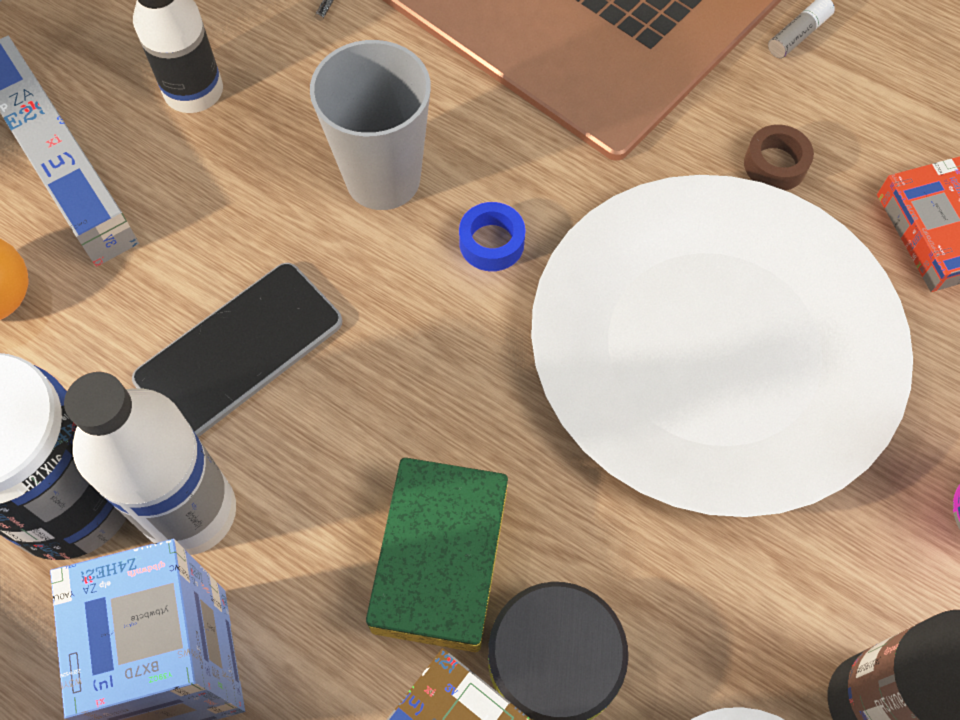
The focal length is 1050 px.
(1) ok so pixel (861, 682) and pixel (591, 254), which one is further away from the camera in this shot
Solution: pixel (591, 254)
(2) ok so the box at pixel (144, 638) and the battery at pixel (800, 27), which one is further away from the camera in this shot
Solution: the battery
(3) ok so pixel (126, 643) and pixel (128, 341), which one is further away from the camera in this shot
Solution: pixel (128, 341)
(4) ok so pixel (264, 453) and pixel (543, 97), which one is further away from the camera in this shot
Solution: pixel (543, 97)
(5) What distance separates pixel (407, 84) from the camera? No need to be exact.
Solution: approximately 755 mm
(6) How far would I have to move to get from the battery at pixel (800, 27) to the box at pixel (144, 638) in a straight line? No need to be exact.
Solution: approximately 680 mm
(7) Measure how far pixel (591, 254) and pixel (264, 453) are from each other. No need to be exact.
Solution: approximately 274 mm
